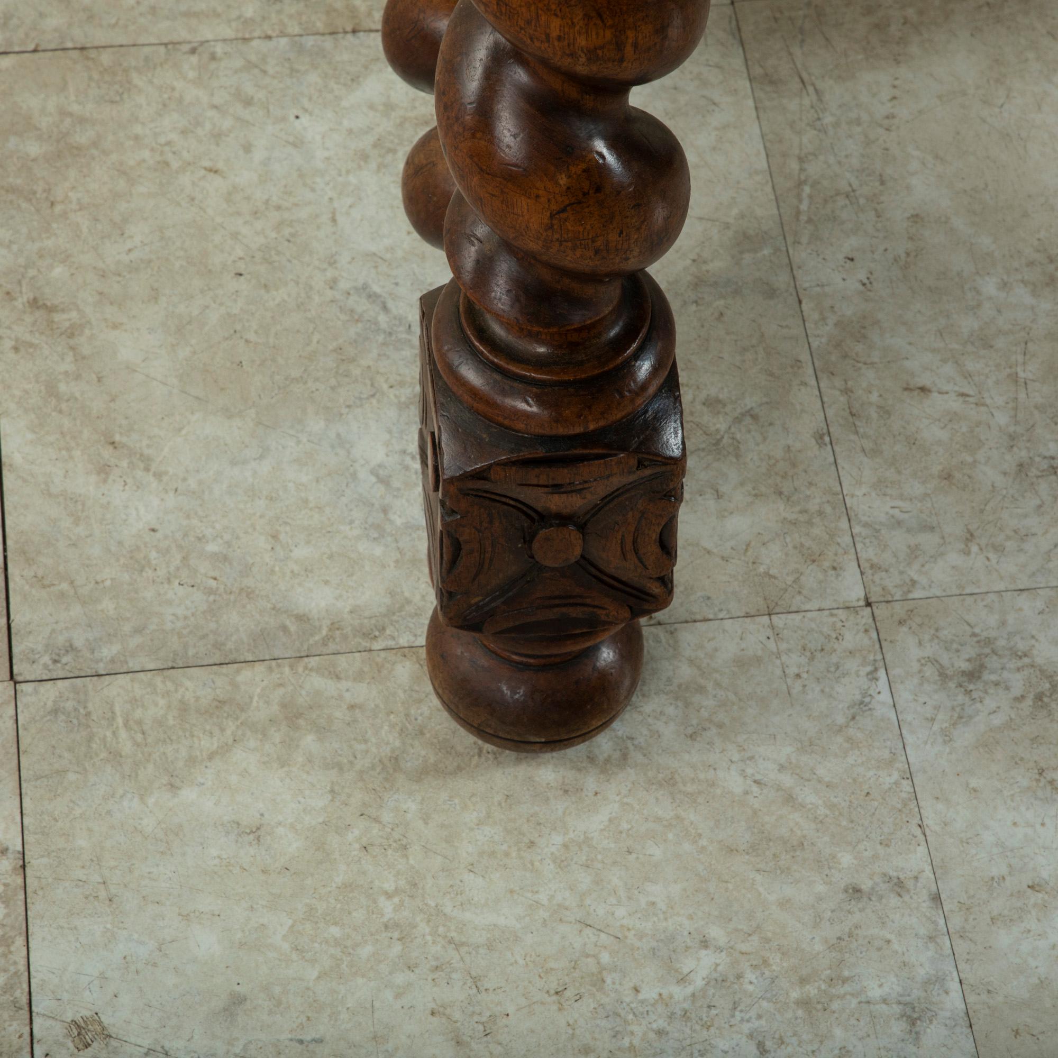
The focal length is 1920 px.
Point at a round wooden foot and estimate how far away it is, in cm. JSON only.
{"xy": [532, 690], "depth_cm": 68.3}
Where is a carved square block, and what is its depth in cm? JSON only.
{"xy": [546, 513], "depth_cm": 58.3}
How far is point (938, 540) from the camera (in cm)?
77.1
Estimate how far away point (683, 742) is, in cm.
72.7
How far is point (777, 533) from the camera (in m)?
0.772
